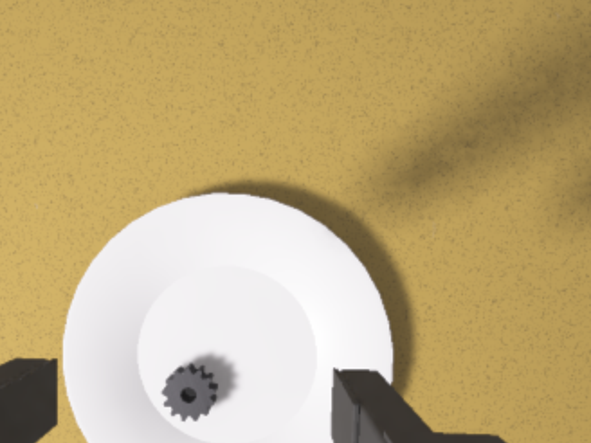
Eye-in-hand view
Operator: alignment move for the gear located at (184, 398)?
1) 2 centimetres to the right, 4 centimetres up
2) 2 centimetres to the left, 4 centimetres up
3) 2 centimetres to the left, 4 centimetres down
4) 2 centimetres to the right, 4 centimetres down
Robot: 3
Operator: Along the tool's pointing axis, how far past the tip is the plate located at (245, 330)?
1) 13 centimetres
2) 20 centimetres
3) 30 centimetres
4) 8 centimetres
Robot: 1
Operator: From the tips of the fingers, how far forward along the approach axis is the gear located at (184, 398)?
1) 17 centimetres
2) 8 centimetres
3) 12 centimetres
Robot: 3
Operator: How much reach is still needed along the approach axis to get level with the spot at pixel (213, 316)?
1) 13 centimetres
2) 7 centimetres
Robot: 1
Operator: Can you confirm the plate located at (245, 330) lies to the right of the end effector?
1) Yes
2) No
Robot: 1
